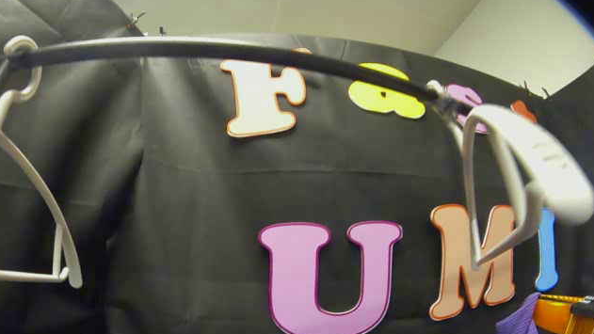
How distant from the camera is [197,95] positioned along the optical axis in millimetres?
729

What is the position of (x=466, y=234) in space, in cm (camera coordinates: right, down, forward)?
(43.9, 15.4, 65.9)

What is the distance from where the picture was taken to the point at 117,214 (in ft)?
1.80

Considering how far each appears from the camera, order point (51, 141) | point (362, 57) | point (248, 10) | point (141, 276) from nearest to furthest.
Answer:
point (51, 141)
point (141, 276)
point (362, 57)
point (248, 10)

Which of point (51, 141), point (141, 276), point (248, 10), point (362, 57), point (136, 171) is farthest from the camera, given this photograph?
point (248, 10)

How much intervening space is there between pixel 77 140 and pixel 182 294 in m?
0.41

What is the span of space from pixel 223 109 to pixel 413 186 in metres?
0.50

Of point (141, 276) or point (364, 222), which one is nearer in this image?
point (141, 276)

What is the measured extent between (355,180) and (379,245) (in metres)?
0.17

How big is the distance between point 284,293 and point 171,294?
9.18 inches

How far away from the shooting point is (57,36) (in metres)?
0.40

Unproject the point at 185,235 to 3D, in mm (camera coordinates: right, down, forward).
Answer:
(-232, 162, 585)

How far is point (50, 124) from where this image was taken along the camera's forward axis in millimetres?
377

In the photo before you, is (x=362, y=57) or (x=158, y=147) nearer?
(x=158, y=147)

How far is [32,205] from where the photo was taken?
308 mm

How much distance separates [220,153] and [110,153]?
0.809ft

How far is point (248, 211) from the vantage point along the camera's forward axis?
624 mm

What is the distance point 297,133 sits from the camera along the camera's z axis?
27.86 inches

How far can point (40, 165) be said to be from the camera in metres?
0.35

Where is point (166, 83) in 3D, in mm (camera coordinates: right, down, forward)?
(-329, -274, 738)

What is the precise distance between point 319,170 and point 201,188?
265 mm

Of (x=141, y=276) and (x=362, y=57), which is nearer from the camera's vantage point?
(x=141, y=276)

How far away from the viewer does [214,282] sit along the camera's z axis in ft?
1.80
